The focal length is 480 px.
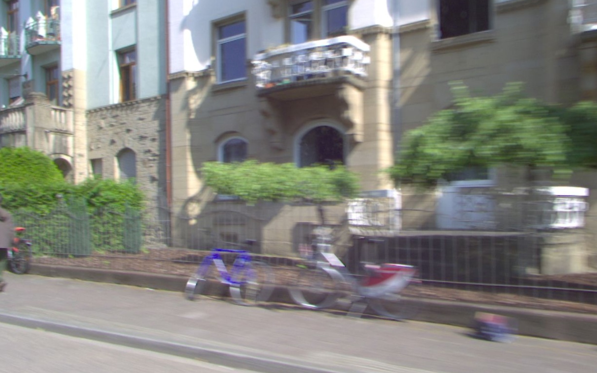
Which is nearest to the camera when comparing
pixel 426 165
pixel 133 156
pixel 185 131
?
pixel 426 165

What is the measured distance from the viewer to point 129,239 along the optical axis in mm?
13254

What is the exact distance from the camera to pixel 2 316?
6.74 m

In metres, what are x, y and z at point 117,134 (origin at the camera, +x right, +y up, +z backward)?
(-6.97, 1.92, -18.72)

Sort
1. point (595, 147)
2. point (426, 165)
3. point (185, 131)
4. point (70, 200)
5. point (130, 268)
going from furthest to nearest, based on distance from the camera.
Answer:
point (185, 131)
point (70, 200)
point (130, 268)
point (426, 165)
point (595, 147)

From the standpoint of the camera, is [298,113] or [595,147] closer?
[595,147]

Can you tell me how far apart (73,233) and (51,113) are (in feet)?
27.6

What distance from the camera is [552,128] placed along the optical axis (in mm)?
5972

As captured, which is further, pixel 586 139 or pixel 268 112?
pixel 268 112

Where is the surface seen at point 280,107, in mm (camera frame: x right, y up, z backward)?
(-517, 2176, -13946)

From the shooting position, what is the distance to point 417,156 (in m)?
6.92

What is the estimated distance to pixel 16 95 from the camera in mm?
22605

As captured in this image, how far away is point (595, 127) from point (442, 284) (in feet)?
9.05

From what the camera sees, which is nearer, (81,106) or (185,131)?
(185,131)

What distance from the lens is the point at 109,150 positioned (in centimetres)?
1894

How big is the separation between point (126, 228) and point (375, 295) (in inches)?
373

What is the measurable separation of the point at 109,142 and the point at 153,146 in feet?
8.56

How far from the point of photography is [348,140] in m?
12.6

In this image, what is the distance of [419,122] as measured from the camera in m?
12.3

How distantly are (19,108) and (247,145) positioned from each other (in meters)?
9.40

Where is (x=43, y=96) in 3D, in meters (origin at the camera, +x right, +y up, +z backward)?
(-9.58, 3.25, -18.47)

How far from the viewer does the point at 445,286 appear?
680 cm

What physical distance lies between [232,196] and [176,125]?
7.88m
